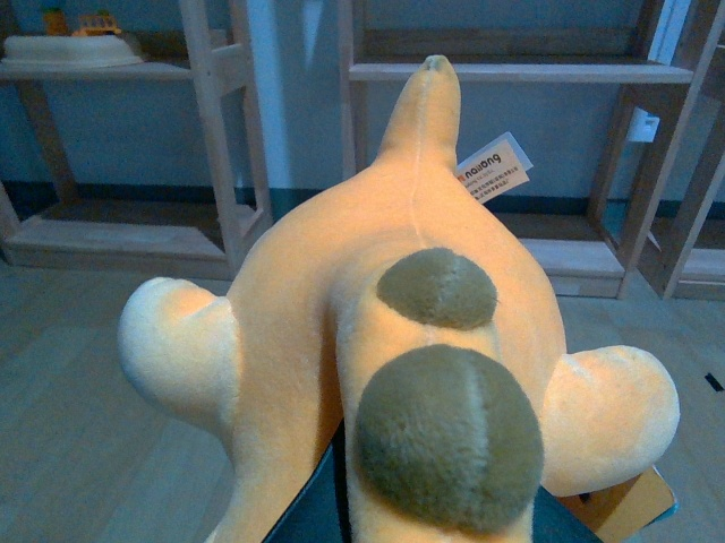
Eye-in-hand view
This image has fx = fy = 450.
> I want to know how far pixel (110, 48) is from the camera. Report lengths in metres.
0.980 m
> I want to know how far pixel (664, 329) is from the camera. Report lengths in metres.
0.900 m
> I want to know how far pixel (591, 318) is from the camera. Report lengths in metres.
0.925 m
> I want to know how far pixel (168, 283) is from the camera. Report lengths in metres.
0.170 m
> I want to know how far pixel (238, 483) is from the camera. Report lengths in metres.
0.124 m
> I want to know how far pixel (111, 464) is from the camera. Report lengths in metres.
0.693 m
